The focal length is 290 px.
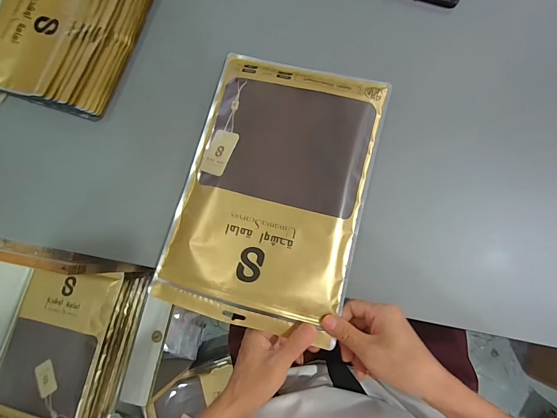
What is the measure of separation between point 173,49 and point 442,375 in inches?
22.55

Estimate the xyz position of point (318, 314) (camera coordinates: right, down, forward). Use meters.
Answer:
(0.049, 0.128, 0.355)

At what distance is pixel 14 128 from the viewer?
451mm

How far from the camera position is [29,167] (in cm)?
44.5

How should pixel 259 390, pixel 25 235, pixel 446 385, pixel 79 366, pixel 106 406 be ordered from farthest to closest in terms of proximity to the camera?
pixel 106 406, pixel 79 366, pixel 25 235, pixel 259 390, pixel 446 385

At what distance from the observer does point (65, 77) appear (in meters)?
0.44

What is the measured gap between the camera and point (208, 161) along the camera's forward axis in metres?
0.41

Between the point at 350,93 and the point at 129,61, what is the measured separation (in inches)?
13.55

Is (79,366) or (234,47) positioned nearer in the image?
(234,47)

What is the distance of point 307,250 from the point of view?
36.8 cm

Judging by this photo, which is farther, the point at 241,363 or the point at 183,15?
the point at 183,15

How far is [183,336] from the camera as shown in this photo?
0.98 metres

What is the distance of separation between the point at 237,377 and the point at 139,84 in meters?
0.45

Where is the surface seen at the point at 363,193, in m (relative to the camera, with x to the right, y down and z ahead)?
(0.111, -0.020, 0.385)

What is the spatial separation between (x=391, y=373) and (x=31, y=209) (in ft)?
1.77

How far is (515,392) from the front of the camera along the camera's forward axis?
0.93 meters

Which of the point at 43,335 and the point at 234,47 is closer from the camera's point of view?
the point at 234,47

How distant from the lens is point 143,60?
0.46 m

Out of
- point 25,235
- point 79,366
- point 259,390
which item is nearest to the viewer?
point 259,390

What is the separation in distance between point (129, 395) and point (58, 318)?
26.3 centimetres

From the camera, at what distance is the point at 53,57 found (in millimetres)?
453

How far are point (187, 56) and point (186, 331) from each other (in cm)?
85.6

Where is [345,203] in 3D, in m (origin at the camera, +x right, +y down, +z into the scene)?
(0.087, -0.007, 0.378)
